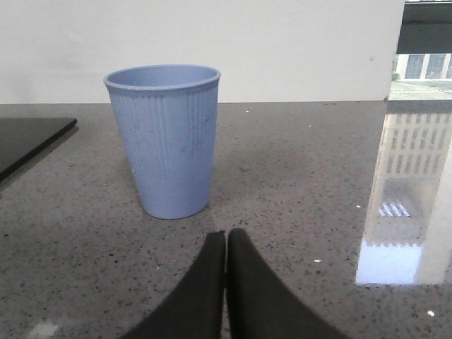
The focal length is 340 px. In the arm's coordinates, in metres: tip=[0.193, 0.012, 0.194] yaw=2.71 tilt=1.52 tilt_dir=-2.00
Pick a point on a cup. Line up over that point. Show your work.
Cup: at (168, 138)
Going straight down, the gripper lands: below the image
Offset right in the image ~ -0.040 m
Offset up in the image ~ 0.126 m
Image right, in the arm's axes = (cos(yaw), sin(yaw)) = (cos(2.71), sin(2.71)) = (-0.908, 0.418)
Image up, in the arm's axes = (-sin(yaw), cos(yaw)) = (-0.418, -0.908)
Move = offset right * image right + offset up * image up = -0.040 * (-0.908, 0.418) + 0.126 * (-0.418, -0.908) = (-0.016, -0.131) m
Goal = tip + move = (0.193, 0.012) + (-0.016, -0.131) = (0.177, -0.119) m
Distance to move = sqrt((-0.016)**2 + (-0.131)**2) = 0.132 m
Already lined up (within 0.02 m)? 0.132 >= 0.02, so no
